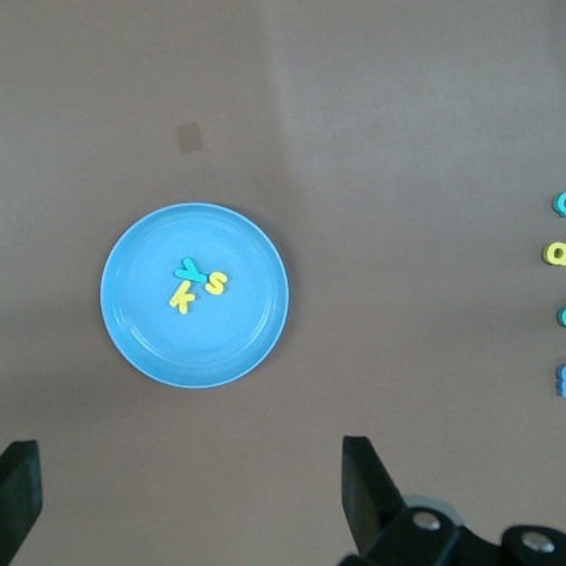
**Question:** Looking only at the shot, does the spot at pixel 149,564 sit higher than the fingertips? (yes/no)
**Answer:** No.

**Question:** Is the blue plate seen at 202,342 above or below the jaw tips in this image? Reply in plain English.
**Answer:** The blue plate seen at 202,342 appears above the jaw tips in the image.

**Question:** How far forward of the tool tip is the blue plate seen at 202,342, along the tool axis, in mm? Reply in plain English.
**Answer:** Looking down the gripper's axis, the fingertips are behind the blue plate seen at 202,342 by 391 mm.

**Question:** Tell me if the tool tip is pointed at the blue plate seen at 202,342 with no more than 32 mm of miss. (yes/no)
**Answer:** No.

